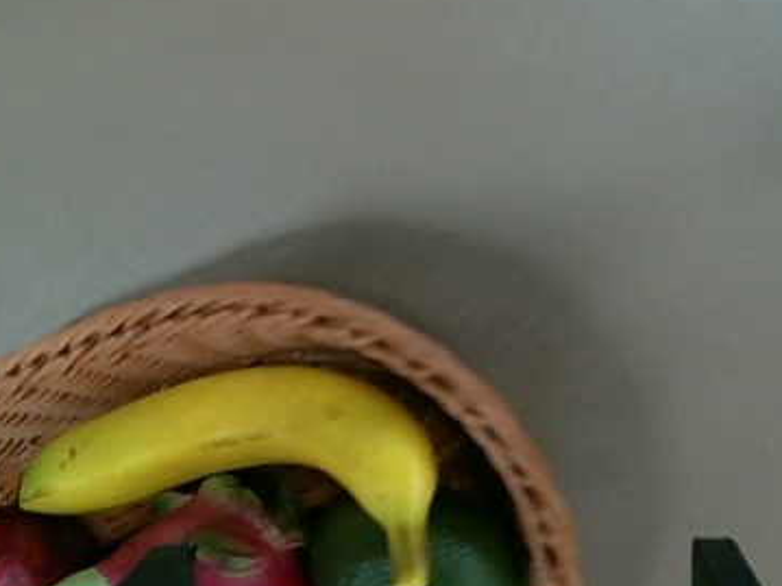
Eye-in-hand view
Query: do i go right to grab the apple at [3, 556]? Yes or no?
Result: no
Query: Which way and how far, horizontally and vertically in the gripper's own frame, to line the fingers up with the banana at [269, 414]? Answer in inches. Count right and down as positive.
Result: [-3.1, 0.9]
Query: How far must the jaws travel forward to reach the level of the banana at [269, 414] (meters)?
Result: 0.165
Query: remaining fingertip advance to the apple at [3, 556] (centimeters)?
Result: 16.5
